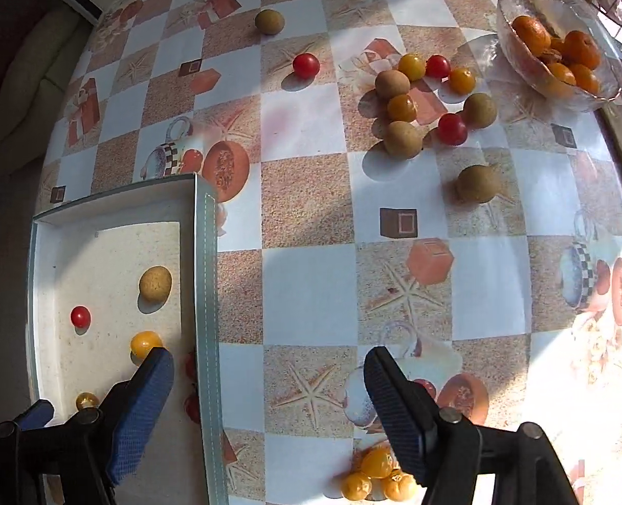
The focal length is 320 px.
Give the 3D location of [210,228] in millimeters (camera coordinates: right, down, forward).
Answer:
(-69, -17, 211)

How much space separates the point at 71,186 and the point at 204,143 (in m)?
0.17

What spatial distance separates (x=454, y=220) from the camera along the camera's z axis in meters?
0.20

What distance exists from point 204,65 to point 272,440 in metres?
0.33

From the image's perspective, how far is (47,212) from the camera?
224mm

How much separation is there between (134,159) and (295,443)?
282 millimetres

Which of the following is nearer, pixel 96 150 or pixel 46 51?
pixel 96 150

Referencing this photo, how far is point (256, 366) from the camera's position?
0.20 m

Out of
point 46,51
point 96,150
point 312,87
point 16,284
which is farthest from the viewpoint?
point 16,284

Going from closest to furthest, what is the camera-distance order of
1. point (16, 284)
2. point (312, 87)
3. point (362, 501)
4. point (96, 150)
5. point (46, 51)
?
point (362, 501) → point (312, 87) → point (96, 150) → point (46, 51) → point (16, 284)

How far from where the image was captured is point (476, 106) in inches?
7.20

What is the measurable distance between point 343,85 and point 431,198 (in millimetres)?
113

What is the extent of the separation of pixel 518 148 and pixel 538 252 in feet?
0.26

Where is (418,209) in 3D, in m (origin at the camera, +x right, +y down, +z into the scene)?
(0.073, -0.029, 0.201)

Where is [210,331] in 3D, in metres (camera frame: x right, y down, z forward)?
(-0.066, 0.053, 0.198)

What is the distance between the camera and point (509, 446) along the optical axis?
60 mm

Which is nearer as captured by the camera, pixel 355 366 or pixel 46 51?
pixel 355 366

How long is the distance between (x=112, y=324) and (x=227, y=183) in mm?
157

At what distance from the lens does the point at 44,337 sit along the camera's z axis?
0.23 meters

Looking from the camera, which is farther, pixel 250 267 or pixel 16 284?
pixel 16 284

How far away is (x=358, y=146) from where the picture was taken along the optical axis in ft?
0.71

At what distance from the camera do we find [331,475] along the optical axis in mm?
183

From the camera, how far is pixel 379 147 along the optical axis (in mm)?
213
